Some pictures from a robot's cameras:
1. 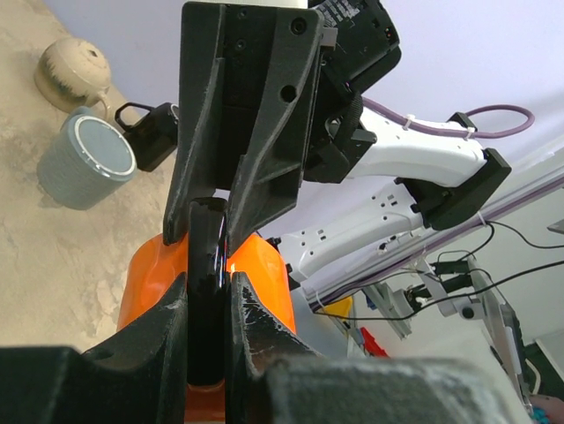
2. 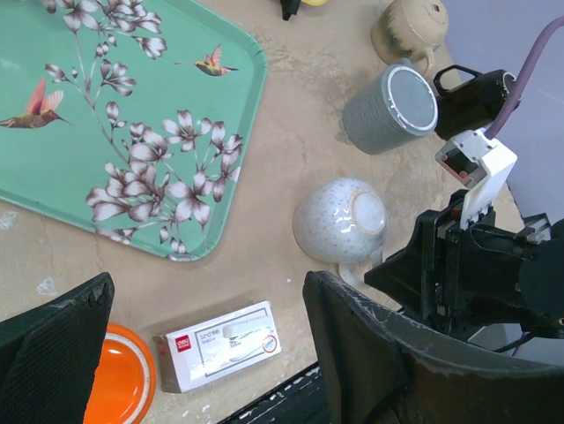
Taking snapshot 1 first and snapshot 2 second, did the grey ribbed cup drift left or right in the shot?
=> right
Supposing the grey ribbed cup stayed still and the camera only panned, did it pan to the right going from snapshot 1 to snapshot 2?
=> no
